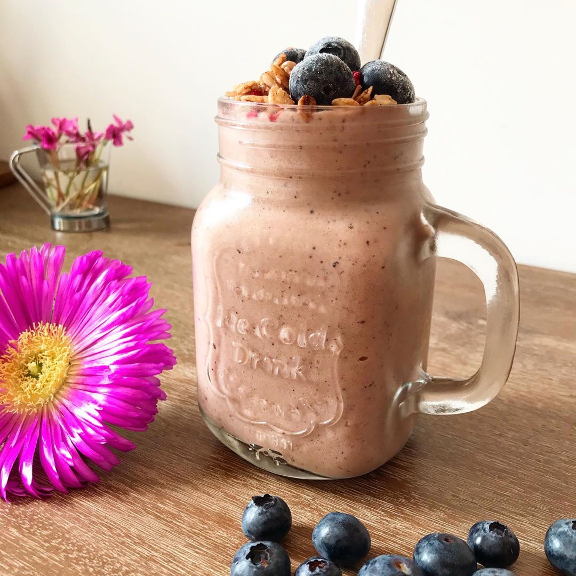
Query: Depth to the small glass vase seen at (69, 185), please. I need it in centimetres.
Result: 65.0 cm.
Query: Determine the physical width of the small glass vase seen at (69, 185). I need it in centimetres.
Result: 7.7 cm.
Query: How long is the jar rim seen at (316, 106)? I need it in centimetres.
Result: 6.9 cm.
